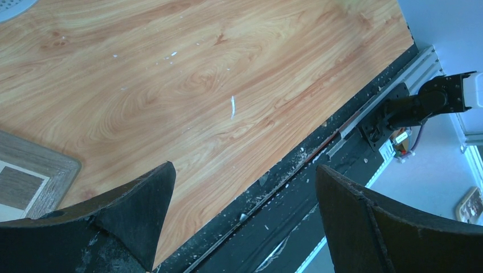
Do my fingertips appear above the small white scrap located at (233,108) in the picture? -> No.
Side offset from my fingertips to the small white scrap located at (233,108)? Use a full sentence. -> Compared with the fingertips, the small white scrap located at (233,108) sits off to the side by 1.7 centimetres left.
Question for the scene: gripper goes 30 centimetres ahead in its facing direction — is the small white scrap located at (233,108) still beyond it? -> No.
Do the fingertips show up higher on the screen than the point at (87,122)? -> No.
